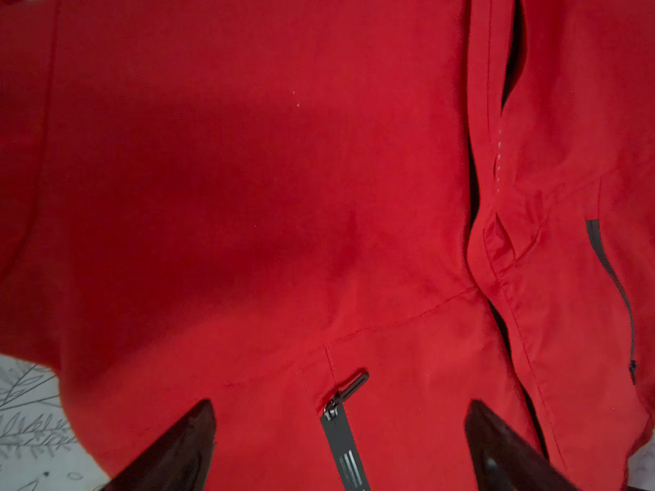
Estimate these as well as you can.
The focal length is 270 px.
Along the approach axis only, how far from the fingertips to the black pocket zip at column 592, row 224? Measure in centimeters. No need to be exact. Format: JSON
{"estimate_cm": 15}

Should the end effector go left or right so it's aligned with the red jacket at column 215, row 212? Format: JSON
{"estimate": "left"}

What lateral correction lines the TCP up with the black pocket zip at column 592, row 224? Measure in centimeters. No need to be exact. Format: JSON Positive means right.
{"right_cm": 21}

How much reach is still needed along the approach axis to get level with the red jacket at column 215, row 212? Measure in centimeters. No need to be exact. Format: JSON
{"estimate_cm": 7}

